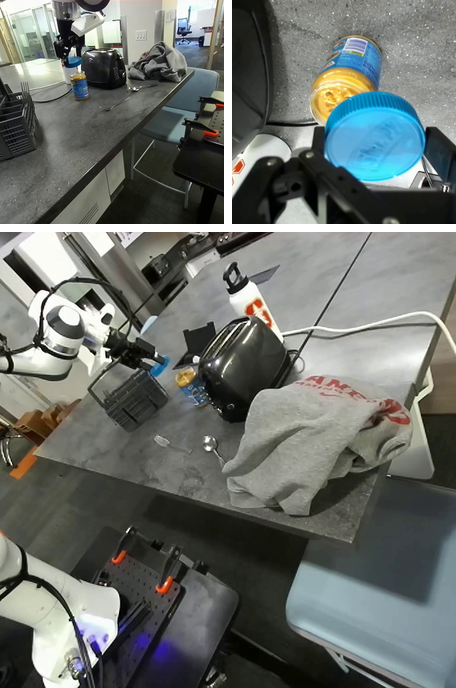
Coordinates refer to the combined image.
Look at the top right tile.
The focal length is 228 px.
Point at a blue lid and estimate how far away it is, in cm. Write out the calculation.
Pixel: (375, 140)
Edges: (374, 91), (374, 181)
Apparent span = 181 − 91 = 90 px
True span ≈ 6.8 cm
Depth = focal length × true span ÷ apparent span = 228 × 6.8 ÷ 90 = 17.2 cm
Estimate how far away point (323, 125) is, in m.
0.255
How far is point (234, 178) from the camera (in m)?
0.397
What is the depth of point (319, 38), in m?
0.320
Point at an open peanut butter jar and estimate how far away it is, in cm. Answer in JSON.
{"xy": [355, 62], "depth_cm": 24.3}
